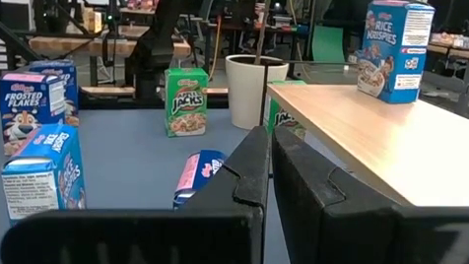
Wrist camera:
The light-blue cereal box at (395, 51) is approximately 0.083 m in width.
The longest side of the light-blue cereal box at (395, 51) is approximately 0.120 m.
The light-blue cereal box at (395, 51) lies at roughly 0.378 m from the camera.
